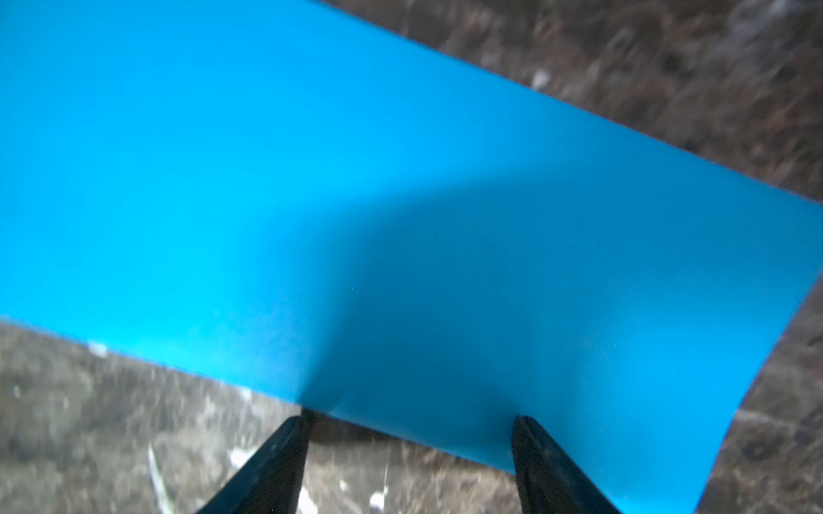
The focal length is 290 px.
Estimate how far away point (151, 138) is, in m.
0.08
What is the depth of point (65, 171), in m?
0.08
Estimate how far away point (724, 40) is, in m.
0.08
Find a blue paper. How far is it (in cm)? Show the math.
Pixel: (318, 218)
Edge pixels: (323, 410), (436, 54)
Span in the image = sqrt((436 - 323)^2 + (410 - 54)^2) = 374 px
Physical span: about 10.4 cm
Distance from the camera = focal length * physical span / span in the image = 290 * 10.4 / 374 = 8.1 cm
